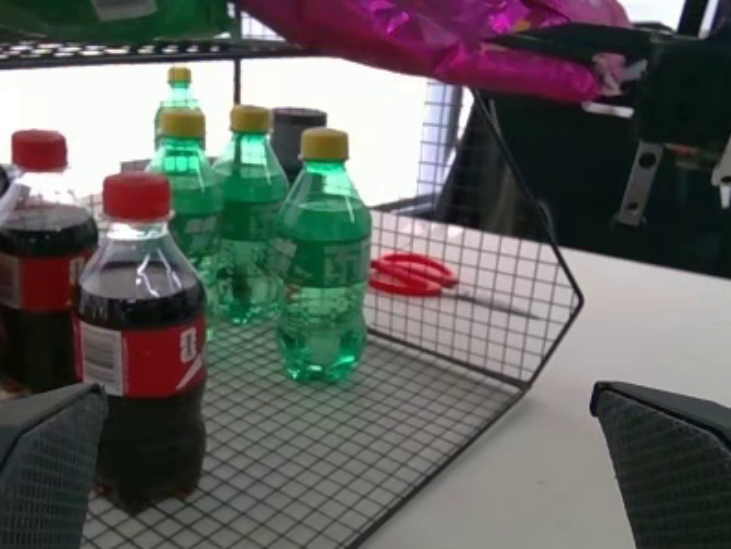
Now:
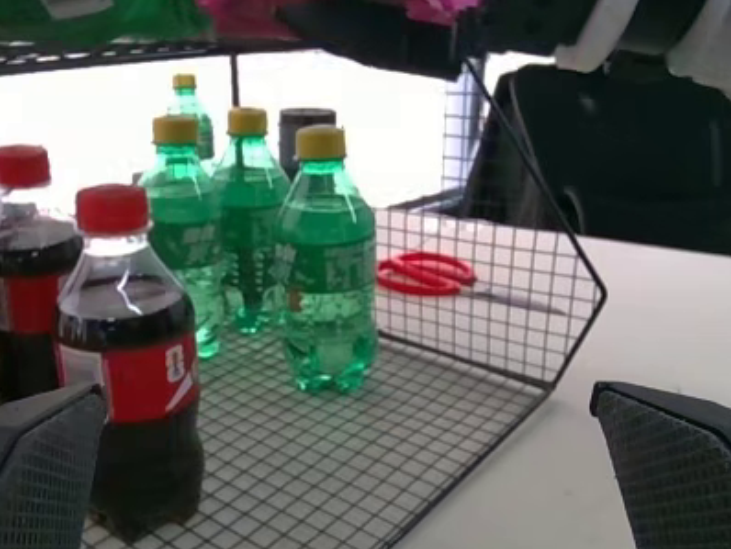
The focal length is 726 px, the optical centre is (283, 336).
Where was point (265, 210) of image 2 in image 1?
[263, 205]
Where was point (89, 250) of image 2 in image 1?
[111, 234]
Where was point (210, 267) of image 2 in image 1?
[209, 257]
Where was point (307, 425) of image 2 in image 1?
[298, 412]
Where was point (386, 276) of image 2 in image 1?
[374, 274]
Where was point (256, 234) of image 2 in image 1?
[253, 228]
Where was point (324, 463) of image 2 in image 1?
[315, 448]
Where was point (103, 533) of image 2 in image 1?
[108, 504]
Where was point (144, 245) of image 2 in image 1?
[164, 232]
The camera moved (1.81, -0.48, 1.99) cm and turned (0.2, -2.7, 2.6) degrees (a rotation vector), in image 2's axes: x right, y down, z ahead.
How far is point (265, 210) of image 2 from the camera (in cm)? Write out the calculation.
In image 1: (263, 205)
Lens distortion: small
Corrected for the turn = (263, 205) rotated by (-0.2, 2.7, -2.6) degrees = (291, 208)
Disparity in x = 291 − 265 = 26 px
Pixels from centre = 291 − 283 = 8 px
Depth = (focal length × move right − pixels from centre × move ahead) / disparity = (726 × 1.81 − 8 × 1.99) / 26 = (1314.06 − 15.92) / 26 = 1298.14 / 26 = 49.9 cm
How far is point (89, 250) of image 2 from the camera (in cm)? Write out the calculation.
In image 1: (111, 234)
Lens distortion: small
Corrected for the turn = (111, 234) rotated by (-0.2, 2.7, -2.6) degrees = (142, 245)
Disparity in x = 142 − 89 = 53 px
Pixels from centre = 142 − 283 = -141 px
Depth = (focal length × move right − pixels from centre × move ahead) / disparity = (726 × 1.81 − (-141) × 1.99) / 53 = (1314.06 − (-280.59)) / 53 = 1594.65 / 53 = 30.1 cm
